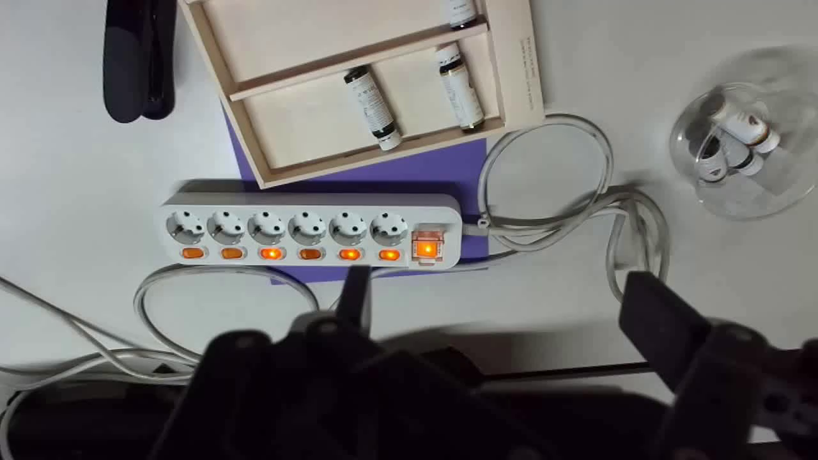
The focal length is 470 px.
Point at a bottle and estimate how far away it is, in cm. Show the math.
Position in the image: (359, 80)
Edge pixels: (353, 69), (393, 147)
Span in pixels = sqrt((393 - 353)^2 + (147 - 69)^2) = 88 px
Actual span: about 8.1 cm
Depth = focal length * actual span / span in pixels = 470 * 8.1 / 88 = 43.3 cm
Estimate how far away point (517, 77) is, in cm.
42.1
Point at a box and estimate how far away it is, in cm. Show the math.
Position in the image: (282, 46)
Edge pixels: (219, 94), (541, 94)
Span in pixels = 541 - 219 = 322 px
Actual span: about 29.5 cm
Depth = focal length * actual span / span in pixels = 470 * 29.5 / 322 = 43.1 cm
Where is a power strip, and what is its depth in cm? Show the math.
Position in the image: (222, 229)
Edge pixels: (158, 229), (462, 232)
Span in pixels = sqrt((462 - 158)^2 + (232 - 229)^2) = 304 px
Actual span: about 31.5 cm
Depth = focal length * actual span / span in pixels = 470 * 31.5 / 304 = 48.7 cm
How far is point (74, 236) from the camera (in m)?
0.533
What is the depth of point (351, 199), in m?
0.486
